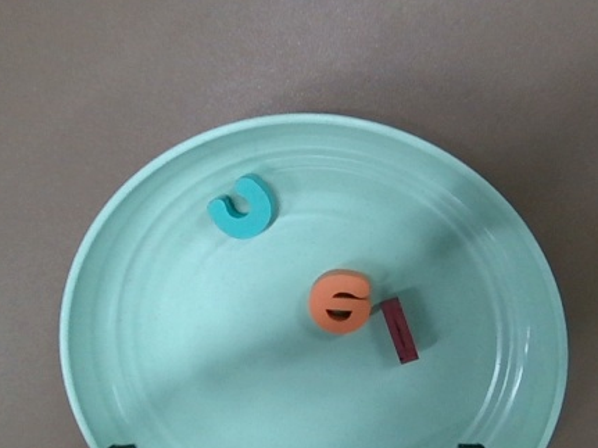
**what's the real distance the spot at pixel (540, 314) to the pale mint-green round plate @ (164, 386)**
158 millimeters

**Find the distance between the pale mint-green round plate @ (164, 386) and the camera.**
232 millimeters

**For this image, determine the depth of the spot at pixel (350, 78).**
206 millimeters

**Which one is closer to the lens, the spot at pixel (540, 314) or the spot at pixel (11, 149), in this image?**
The spot at pixel (540, 314)

